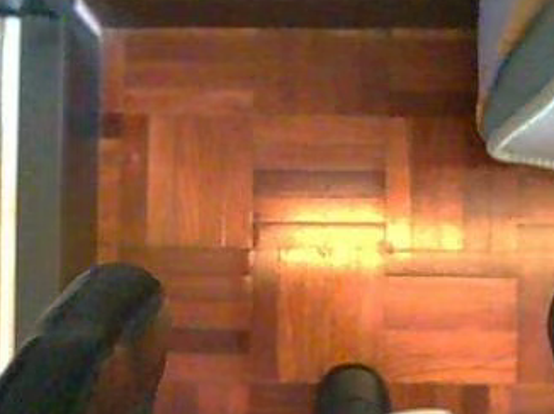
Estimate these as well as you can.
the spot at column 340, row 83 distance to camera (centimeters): 65.7
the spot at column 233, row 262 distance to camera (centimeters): 64.9
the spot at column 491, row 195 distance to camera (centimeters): 63.7
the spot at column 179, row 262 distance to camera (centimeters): 65.3
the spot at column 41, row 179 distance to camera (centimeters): 58.0
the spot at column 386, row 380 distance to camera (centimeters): 62.8
